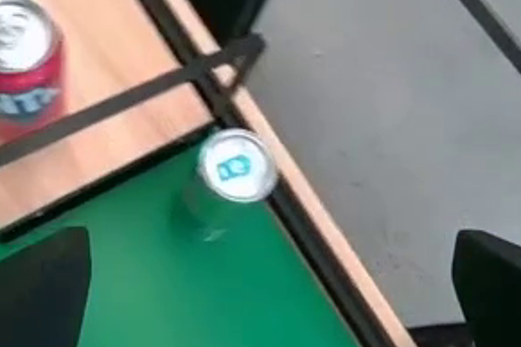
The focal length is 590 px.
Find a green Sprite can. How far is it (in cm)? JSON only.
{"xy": [232, 180], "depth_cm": 39.1}
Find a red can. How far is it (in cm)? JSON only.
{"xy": [11, 36], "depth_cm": 34.7}
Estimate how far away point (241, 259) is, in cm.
51.0
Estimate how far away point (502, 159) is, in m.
1.636
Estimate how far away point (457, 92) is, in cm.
168.5
